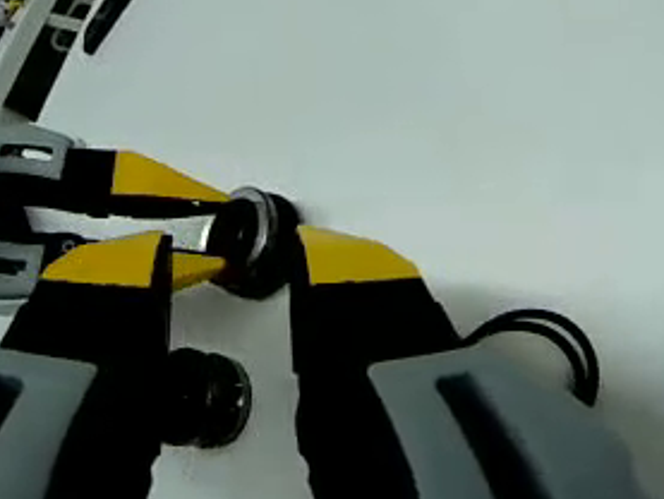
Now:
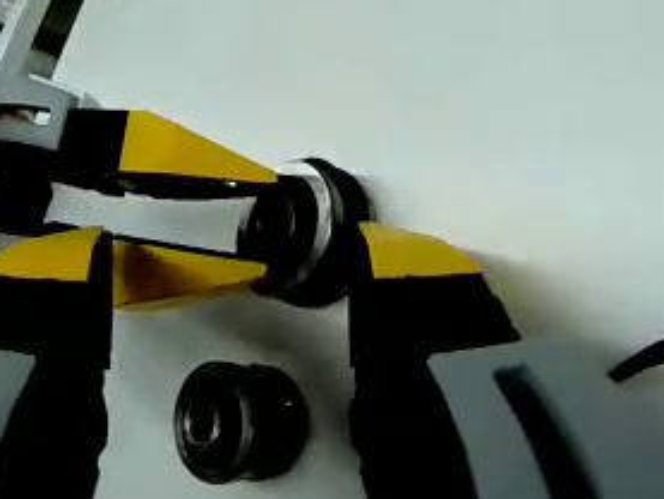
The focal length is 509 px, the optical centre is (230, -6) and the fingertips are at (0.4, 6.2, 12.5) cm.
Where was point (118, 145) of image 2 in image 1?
[110, 175]
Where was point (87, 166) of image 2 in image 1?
[84, 191]
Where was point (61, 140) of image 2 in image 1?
[62, 172]
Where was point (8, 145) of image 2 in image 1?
[16, 176]
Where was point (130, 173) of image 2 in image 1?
[121, 196]
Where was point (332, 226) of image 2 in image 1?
[268, 237]
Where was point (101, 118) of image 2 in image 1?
[95, 156]
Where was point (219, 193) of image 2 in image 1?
[184, 212]
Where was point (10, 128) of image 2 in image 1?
[17, 163]
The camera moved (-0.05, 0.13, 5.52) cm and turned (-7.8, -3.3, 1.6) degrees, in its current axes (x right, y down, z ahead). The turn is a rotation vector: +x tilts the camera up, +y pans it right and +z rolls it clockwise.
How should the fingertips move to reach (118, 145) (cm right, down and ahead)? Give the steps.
Same point in image 1: (110, 175)
Lens distortion: too large to triangulate
Depth by eye ≈ 14.6 cm
Right of the camera ≈ -3.4 cm
Down from the camera ≈ 4.5 cm
Offset = (right, down, depth) - fingertips = (-3.4, 4.5, 14.6) - (0.4, 6.2, 12.5) = (-3.8, -1.7, 2.1) cm
Between the fingers? no
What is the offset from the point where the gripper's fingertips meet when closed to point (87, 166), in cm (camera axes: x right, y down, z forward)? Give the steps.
Same point in image 1: (84, 191)
Lens distortion: too large to triangulate
Depth by eye ≈ 14.5 cm
Right of the camera ≈ -4.4 cm
Down from the camera ≈ 5.2 cm
Offset = (right, down, depth) - fingertips = (-4.4, 5.2, 14.5) - (0.4, 6.2, 12.5) = (-4.8, -1.0, 2.0) cm
Between the fingers? no
